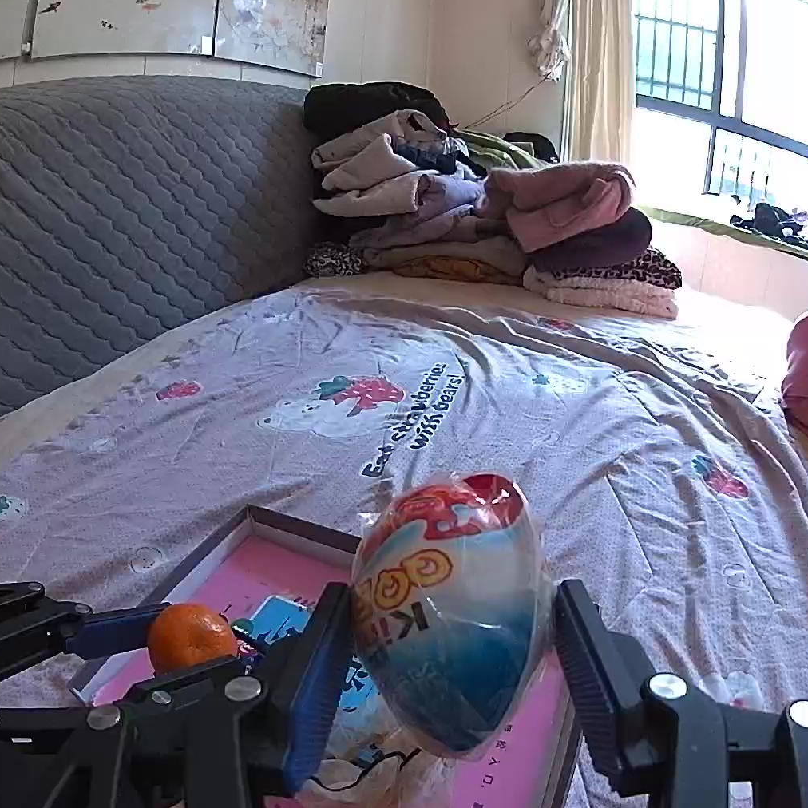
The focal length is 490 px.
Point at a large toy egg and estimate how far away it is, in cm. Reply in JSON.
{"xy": [450, 577], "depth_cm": 9.5}
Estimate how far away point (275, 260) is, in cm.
112.6
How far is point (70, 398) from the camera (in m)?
0.587
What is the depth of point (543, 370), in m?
0.688
